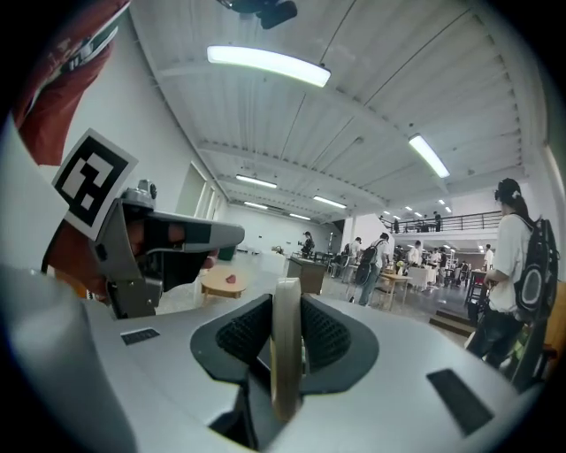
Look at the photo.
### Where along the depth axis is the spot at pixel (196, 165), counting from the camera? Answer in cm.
approximately 336.9 centimetres

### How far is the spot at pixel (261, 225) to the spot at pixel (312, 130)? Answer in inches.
approximately 166.2 inches

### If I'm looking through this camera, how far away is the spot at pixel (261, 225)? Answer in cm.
approximately 565.4 centimetres

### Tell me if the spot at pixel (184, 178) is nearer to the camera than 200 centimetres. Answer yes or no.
no

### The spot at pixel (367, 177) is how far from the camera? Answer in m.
approximately 2.968 metres

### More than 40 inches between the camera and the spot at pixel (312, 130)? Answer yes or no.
yes

